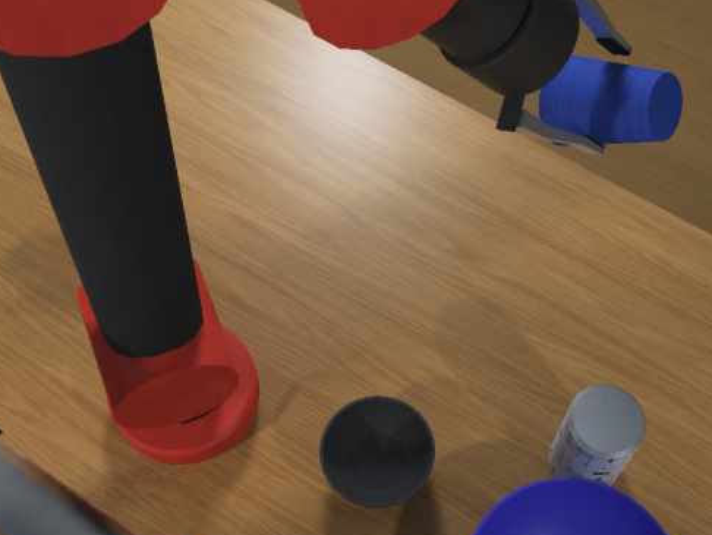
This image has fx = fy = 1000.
**Question:** How far is the can at pixel (598,434) from the bowl at pixel (377,452)?
**Answer:** 22.0 centimetres

**Question:** How far away does the can at pixel (598,434) sit from the point where this was shot?
**Answer:** 80.6 centimetres

**Question:** Estimate the real-world distance between the cup at pixel (611,101) and the spot at pixel (629,233).
**Answer:** 29.9 centimetres

**Question:** Along the viewing direction, how far away is the cup at pixel (611,101)?
**Answer:** 76.5 centimetres

**Question:** Find the distance between the spot at pixel (577,466) and the spot at pixel (402,418).
**Answer:** 17.2 centimetres

**Question:** Find out if the spot at pixel (472,119) is farther than 200 centimetres from the camera
**Answer:** no

